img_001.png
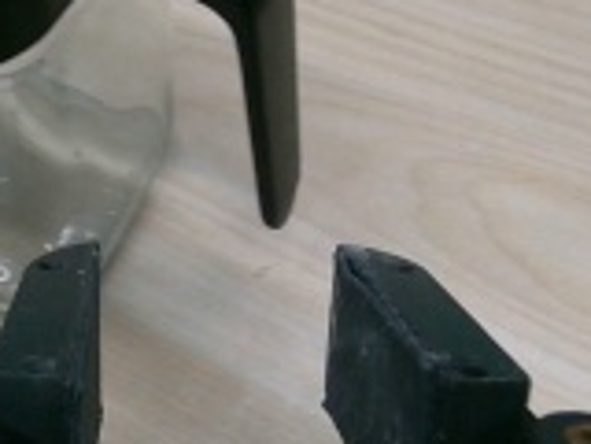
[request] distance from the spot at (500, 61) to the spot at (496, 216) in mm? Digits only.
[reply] 52
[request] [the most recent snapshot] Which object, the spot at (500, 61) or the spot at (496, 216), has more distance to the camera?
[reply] spot at (500, 61)
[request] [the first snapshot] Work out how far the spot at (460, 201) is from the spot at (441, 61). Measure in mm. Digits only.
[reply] 47
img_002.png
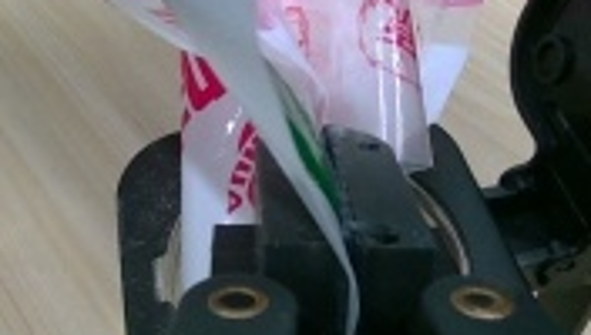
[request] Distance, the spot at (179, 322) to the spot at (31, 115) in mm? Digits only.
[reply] 224
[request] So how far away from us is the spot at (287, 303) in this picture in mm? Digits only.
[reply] 72
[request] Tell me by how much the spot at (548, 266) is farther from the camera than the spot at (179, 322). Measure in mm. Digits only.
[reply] 72
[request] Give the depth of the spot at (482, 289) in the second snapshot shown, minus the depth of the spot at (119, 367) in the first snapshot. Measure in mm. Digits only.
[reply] -78
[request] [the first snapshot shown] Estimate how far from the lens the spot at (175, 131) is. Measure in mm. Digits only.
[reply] 195
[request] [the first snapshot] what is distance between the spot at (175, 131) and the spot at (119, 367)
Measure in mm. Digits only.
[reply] 66
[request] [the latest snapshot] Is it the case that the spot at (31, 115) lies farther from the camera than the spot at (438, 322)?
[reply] Yes
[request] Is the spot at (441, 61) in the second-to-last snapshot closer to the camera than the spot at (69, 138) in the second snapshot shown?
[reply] Yes
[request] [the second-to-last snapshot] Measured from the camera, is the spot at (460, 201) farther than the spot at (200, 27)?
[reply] No
